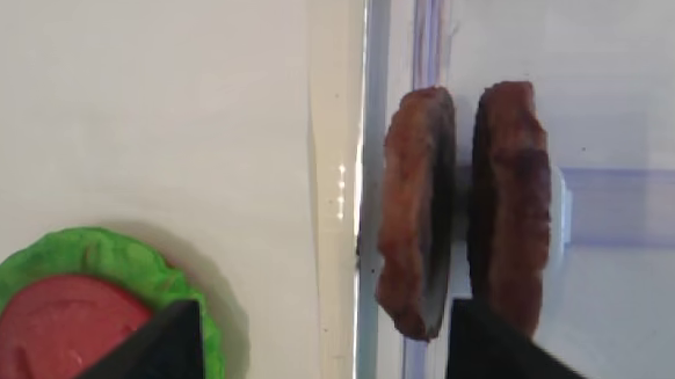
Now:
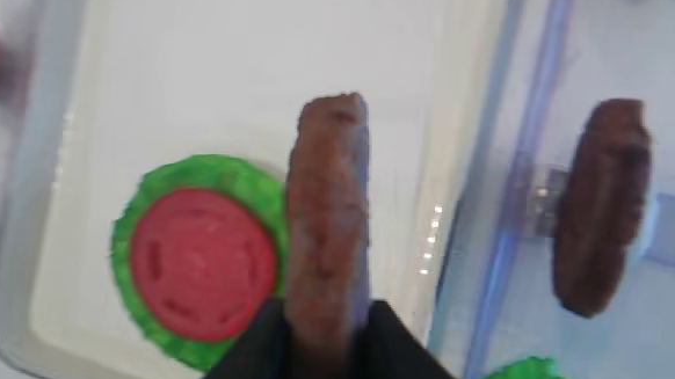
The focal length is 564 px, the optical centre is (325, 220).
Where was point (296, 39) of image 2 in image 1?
[137, 72]
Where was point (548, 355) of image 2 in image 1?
hidden
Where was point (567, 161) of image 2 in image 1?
[469, 153]
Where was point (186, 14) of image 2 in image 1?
[1, 67]
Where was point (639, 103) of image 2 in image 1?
[527, 86]
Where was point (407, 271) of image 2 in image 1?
[324, 311]
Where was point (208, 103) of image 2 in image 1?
[53, 166]
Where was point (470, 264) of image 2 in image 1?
hidden
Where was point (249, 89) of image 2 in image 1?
[97, 140]
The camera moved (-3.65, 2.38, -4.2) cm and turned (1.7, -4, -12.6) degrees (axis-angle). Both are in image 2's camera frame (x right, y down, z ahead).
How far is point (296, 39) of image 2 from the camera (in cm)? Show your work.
Match in image 1: (137, 72)
Lens distortion: small
Without the rotation = (137, 72) rotated by (-1.7, 4, 12.6) degrees = (215, 60)
Shift in x = 215 − 296 = -81 px
Pixels from centre = 215 − 325 = -110 px
Depth = (focal length × move right − pixels from centre × move ahead) ÷ shift = (564 × (-3.65) − (-110) × (-4.2)) ÷ (-81) = (-2058.6 − 462) ÷ (-81) = -2520.6 ÷ (-81) = 31.1 cm
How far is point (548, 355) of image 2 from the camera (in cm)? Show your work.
Match in image 1: hidden, so can't triangulate
Estimated depth ≈ 28.9 cm
